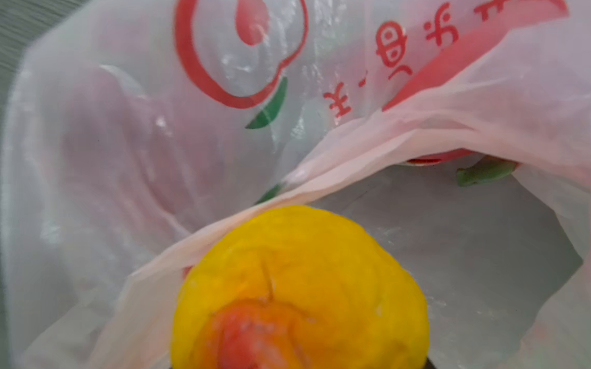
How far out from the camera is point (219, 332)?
0.073 meters

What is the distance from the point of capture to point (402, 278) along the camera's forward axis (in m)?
0.086

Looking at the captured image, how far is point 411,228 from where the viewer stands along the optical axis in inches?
8.48

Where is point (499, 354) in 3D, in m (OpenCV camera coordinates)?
(0.121, 0.093, 0.207)

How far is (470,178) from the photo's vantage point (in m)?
0.209

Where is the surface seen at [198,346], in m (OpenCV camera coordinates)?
(-0.020, 0.031, 0.075)

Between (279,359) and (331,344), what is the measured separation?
0.010 meters

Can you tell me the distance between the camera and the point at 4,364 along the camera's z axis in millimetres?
232

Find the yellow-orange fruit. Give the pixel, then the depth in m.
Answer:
(299, 326), 0.071 m

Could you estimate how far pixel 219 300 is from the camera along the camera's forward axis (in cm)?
7.7

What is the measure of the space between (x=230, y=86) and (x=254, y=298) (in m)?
0.088

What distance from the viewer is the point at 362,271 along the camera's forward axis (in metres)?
0.081

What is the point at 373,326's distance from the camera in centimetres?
7.5
